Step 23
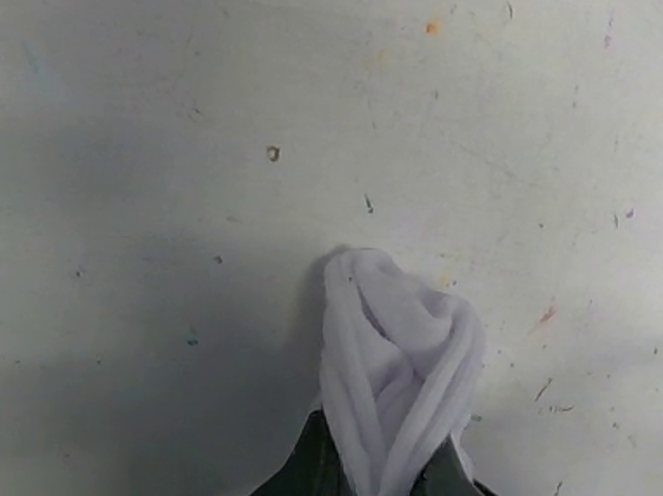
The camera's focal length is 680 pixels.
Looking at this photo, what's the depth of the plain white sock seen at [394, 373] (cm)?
I'd say 13.8 cm.

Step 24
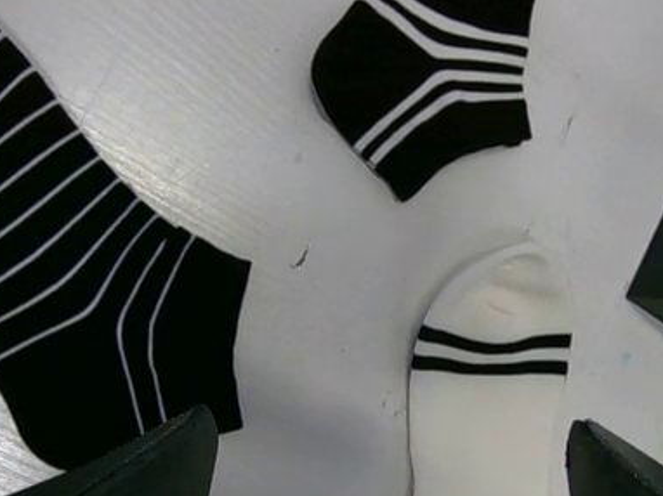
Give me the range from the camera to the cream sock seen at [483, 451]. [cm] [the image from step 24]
The cream sock seen at [483, 451] sits about 31.7 cm away.

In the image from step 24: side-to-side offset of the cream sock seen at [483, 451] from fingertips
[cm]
Looks like 3.5 cm right.

